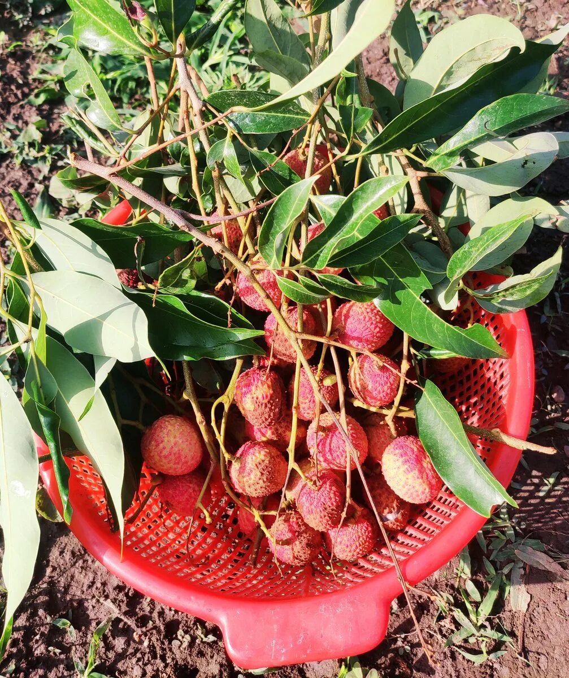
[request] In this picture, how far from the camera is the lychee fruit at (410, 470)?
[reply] 50.7 cm
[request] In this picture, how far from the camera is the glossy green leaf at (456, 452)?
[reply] 47.8 cm
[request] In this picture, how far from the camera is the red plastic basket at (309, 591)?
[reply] 55.0 cm
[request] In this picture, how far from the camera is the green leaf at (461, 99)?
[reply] 43.4 cm
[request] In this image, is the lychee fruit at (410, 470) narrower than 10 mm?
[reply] no
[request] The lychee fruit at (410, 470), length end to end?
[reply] 4.2 cm
